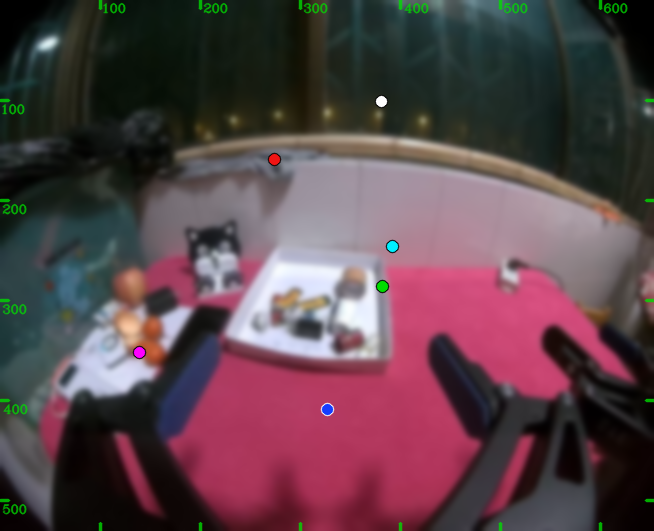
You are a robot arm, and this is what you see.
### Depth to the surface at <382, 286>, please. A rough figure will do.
The range from the camera to the surface at <382, 286> is 0.51 m.

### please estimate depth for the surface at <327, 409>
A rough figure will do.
From the lens, the surface at <327, 409> is about 0.29 m away.

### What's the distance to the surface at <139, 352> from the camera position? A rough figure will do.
The picture puts the surface at <139, 352> at a depth of 0.32 m.

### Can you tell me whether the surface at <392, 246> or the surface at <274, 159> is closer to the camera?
Looking at the surface at <392, 246> and the surface at <274, 159>, what sits nearer the lens is the surface at <274, 159>.

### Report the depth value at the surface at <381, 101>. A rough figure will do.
Measured from the camera, the surface at <381, 101> is 0.59 m away.

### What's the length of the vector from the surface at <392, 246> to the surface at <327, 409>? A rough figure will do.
From the surface at <392, 246> to the surface at <327, 409> it is 0.41 m.

